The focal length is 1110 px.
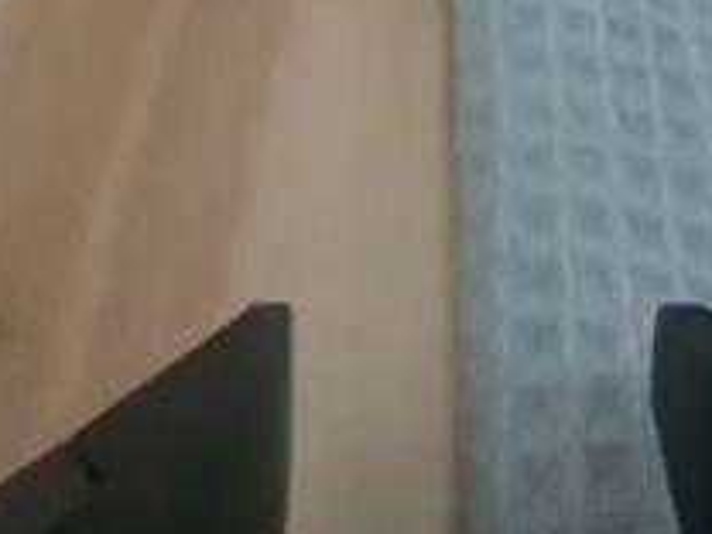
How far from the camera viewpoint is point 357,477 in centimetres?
11.9

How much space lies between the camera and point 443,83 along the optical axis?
0.146 metres

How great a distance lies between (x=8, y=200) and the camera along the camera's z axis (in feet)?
0.430

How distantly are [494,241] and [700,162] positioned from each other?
0.101ft

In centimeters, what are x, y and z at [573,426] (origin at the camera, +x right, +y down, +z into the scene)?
(2.4, 1.7, 12.4)

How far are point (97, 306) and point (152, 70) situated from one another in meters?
0.034

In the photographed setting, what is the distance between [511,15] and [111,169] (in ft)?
0.194

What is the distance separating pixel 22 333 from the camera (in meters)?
0.123

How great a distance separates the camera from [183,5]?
0.148 m

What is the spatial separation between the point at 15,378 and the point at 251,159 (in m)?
0.038

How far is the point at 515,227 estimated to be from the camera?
0.136 meters

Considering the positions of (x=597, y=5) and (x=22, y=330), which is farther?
(x=597, y=5)

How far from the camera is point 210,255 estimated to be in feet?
0.427

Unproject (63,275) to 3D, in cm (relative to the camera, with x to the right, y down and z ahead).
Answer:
(-3.3, 0.1, 12.7)

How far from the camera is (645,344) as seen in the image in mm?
130

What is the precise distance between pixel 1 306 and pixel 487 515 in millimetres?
57

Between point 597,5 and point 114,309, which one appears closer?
point 114,309

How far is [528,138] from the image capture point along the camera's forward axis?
0.143 metres

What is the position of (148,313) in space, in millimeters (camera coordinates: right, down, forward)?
(-23, 5, 126)
